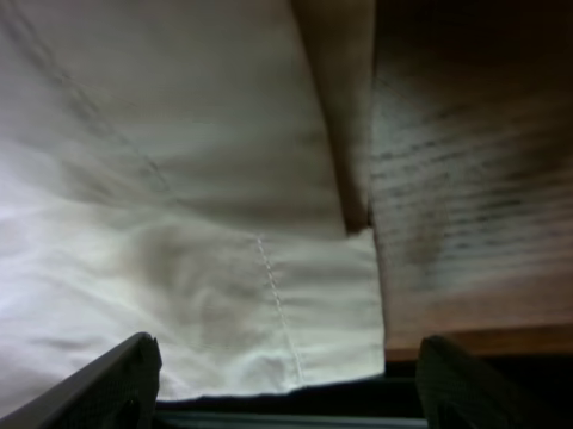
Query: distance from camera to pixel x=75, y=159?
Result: 8.2 cm, roughly.
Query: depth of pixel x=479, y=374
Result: 7.0 cm or so.
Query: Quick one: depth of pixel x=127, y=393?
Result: Around 7.8 cm.
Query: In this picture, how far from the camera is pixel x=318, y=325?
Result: 11.4 cm.
